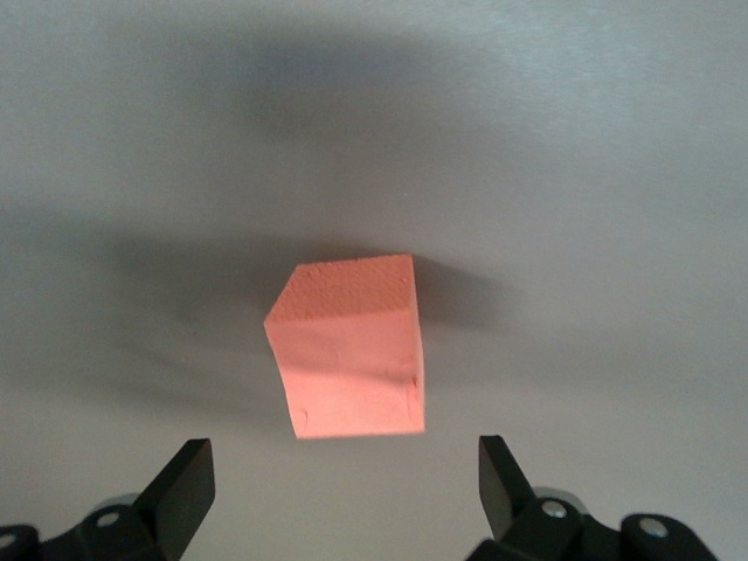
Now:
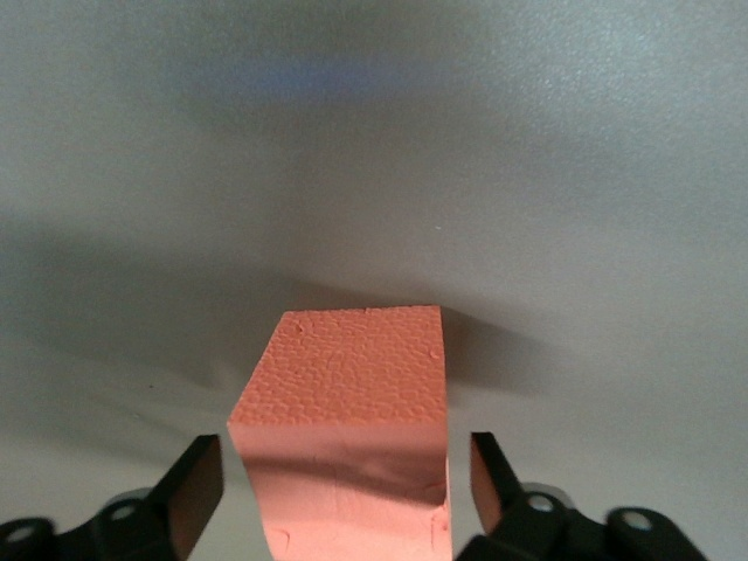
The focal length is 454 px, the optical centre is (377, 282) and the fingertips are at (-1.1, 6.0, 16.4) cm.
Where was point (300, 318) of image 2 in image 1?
[310, 267]
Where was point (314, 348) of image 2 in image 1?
[321, 283]
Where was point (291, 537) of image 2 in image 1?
[308, 414]
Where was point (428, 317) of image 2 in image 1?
[403, 260]
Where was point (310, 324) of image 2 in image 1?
[317, 270]
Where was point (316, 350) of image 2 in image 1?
[321, 283]
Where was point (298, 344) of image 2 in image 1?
[309, 281]
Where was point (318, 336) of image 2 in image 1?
[323, 276]
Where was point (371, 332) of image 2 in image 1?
[360, 271]
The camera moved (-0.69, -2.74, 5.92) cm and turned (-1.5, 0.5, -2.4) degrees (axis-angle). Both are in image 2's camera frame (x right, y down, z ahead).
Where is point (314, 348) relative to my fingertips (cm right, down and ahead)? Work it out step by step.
Same point in image 1: (321, 283)
Lens distortion: small
Corrected for the turn = (321, 283) rotated by (1.5, -0.5, 2.4) degrees = (317, 269)
Disparity in y = 269 - 348 = -79 px
Pixels from centre = 269 - 282 = -13 px
Depth = (focal length * move down - pixels from centre * move ahead) / disparity = (454 * (-2.74) - (-13) * 5.92) / (-79) = (-1243.96 - (-76.96)) / (-79) = -1167 / (-79) = 14.8 cm
Right of the camera = (x - centre x) * depth / focal length = (314 - 377) * 14.8 / 454 = -2.1 cm
Down from the camera = (y - centre y) * depth / focal length = (348 - 282) * 14.8 / 454 = 2.2 cm
From the fingertips = (right, down, depth) - fingertips = (-2.1, 2.2, 14.8) - (-1.1, 6.0, 16.4) = (-1.0, -3.8, -1.6) cm
Between the fingers? no
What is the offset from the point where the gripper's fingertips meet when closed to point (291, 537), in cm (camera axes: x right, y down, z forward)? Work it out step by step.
Same point in image 1: (308, 414)
Lens distortion: small
Corrected for the turn = (308, 414) rotated by (1.5, -0.5, 2.4) degrees = (299, 398)
Disparity in y = 398 - 537 = -139 px
Pixels from centre = 398 - 282 = 116 px
Depth = (focal length * move down - pixels from centre * move ahead) / disparity = (454 * (-2.74) - 116 * 5.92) / (-139) = (-1243.96 - 686.72) / (-139) = -1930.68 / (-139) = 13.9 cm
Right of the camera = (x - centre x) * depth / focal length = (291 - 377) * 13.9 / 454 = -2.6 cm
Down from the camera = (y - centre y) * depth / focal length = (537 - 282) * 13.9 / 454 = 7.8 cm
From the fingertips = (right, down, depth) - fingertips = (-2.6, 7.8, 13.9) - (-1.1, 6.0, 16.4) = (-1.5, 1.8, -2.5) cm
Between the fingers? maybe
